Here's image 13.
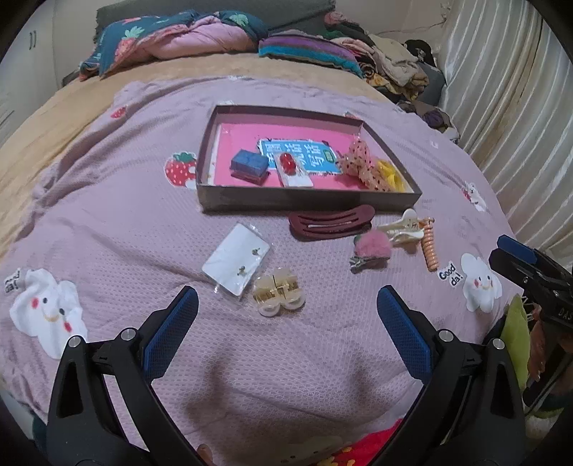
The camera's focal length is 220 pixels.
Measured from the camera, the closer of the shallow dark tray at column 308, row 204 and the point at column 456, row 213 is the shallow dark tray at column 308, row 204.
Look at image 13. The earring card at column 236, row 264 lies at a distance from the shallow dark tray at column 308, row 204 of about 110 mm.
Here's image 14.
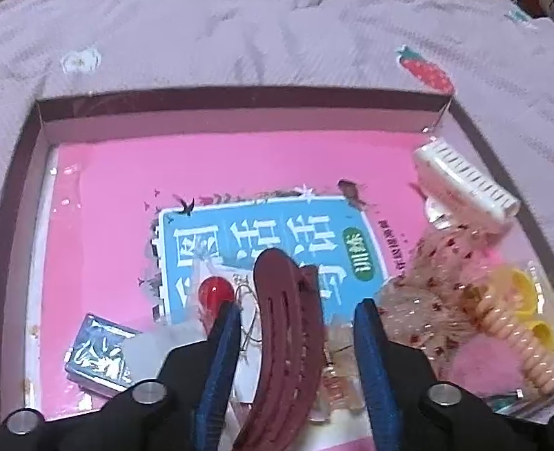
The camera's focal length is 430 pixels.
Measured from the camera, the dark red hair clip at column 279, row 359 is 168 mm away.
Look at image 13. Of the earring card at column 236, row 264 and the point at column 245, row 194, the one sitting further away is the point at column 245, row 194.
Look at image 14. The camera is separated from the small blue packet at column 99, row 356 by 162 mm.
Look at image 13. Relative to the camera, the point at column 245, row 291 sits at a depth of 190 mm.
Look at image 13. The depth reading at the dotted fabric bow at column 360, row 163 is 301 mm.
